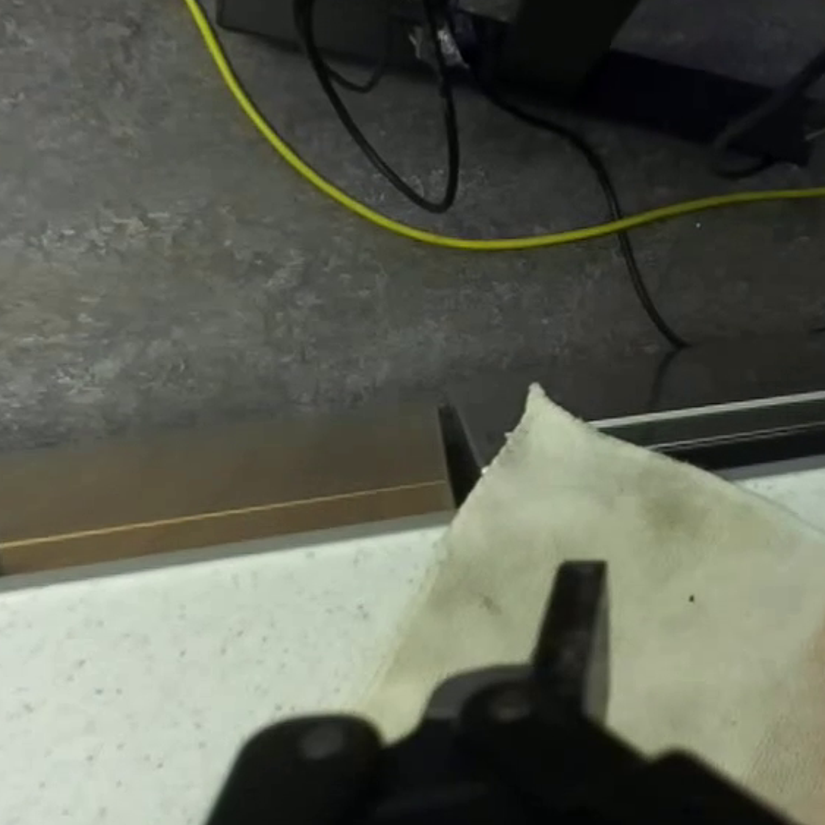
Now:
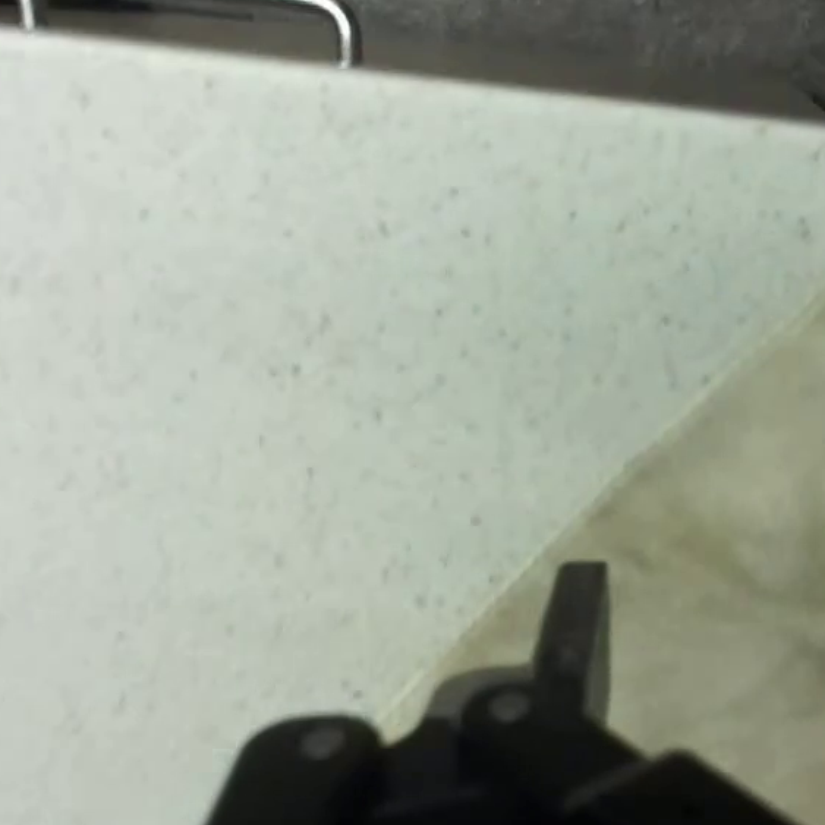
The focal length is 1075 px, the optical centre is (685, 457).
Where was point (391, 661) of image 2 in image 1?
out of view
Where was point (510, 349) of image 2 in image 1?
[158, 766]
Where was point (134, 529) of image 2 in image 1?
out of view
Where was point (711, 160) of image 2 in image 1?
[279, 585]
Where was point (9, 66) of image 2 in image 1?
out of view
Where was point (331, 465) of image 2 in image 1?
out of view
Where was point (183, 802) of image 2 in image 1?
out of view
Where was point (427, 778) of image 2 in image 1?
on the gripper
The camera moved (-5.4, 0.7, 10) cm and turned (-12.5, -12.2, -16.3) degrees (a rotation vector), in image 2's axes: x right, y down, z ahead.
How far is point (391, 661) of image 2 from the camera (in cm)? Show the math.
Match in image 1: out of view, so can't triangulate
Depth by eye: about 29.5 cm
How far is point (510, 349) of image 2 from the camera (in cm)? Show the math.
Match in image 1: (158, 766)
Lens distortion: small
Corrected for the turn = (158, 766) rotated by (12.5, 12.2, 16.3) degrees = (399, 399)
Shift in x = 399 - 510 = -111 px
Pixels from centre = 399 - 685 = -286 px
Depth = (focal length * move right - pixels from centre * move ahead) / shift = (1075 * (-5.4) - (-286) * 10) / (-111) = (-5805 - (-2860)) / (-111) = -2945 / (-111) = 26.5 cm
